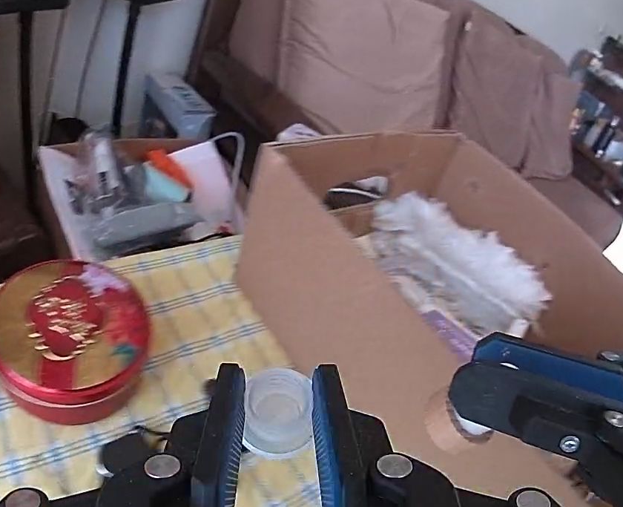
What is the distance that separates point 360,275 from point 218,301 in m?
0.163

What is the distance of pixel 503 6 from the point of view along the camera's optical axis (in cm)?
161.0

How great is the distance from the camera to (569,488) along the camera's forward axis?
0.173 meters

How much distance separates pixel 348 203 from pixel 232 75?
58.7 centimetres

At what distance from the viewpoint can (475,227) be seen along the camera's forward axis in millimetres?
475

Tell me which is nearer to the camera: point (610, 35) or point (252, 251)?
point (252, 251)

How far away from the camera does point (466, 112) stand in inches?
52.79

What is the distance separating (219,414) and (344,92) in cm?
93.6

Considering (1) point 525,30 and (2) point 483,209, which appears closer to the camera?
(2) point 483,209

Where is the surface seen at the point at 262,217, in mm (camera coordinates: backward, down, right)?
(-346, -27, -37)

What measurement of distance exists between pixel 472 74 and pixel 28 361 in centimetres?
142.2

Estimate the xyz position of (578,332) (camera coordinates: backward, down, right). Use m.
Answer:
(-0.397, 0.077, 0.267)

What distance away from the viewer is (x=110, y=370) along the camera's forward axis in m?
0.248

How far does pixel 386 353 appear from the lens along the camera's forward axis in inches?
10.36

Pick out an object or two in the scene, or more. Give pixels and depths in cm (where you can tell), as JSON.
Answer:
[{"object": "small clear plastic cup", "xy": [275, 412]}, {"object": "box wall", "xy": [379, 341], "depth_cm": 26.6}]

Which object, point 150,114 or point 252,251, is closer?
point 252,251

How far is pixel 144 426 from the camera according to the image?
27.5 centimetres

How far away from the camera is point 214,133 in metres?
0.929
